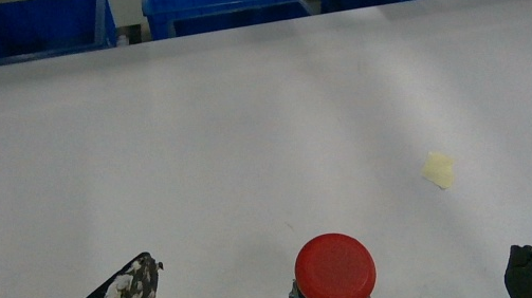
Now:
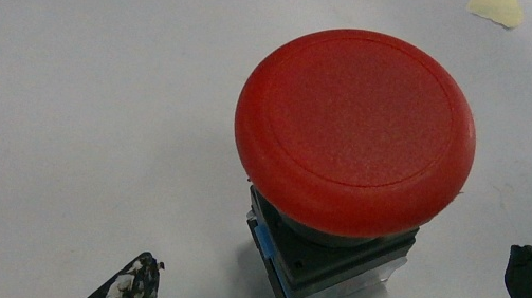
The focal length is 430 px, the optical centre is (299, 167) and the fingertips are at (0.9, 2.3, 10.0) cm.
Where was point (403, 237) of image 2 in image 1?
out of view
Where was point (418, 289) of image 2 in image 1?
out of view
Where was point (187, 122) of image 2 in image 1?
[257, 236]
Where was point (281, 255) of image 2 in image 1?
out of view
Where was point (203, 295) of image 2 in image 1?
out of view
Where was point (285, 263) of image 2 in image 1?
out of view
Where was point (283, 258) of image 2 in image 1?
out of view
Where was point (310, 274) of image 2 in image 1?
out of view
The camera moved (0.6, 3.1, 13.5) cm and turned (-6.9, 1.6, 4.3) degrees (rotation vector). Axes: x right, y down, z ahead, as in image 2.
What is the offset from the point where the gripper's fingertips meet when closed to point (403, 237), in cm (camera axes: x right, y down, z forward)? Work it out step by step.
Match in image 1: out of view, so can't triangulate
Depth by eye ≈ 9.3 cm
Right of the camera = (x - centre x) · depth / focal length = (403 - 299) · 9.3 / 430 = 2.2 cm
Down from the camera = (y - centre y) · depth / focal length = (237 - 167) · 9.3 / 430 = 1.5 cm
Offset = (right, down, depth) - fingertips = (2.2, 1.5, 9.3) - (0.9, 2.3, 10.0) = (1.3, -0.8, -0.7) cm
Between the fingers? yes
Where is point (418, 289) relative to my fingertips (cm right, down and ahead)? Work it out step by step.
Match in image 1: out of view, so can't triangulate
Depth by eye ≈ 12.4 cm
Right of the camera = (x - centre x) · depth / focal length = (418 - 299) · 12.4 / 430 = 3.4 cm
Down from the camera = (y - centre y) · depth / focal length = (289 - 167) · 12.4 / 430 = 3.5 cm
Offset = (right, down, depth) - fingertips = (3.4, 3.5, 12.4) - (0.9, 2.3, 10.0) = (2.5, 1.2, 2.4) cm
Between the fingers? no
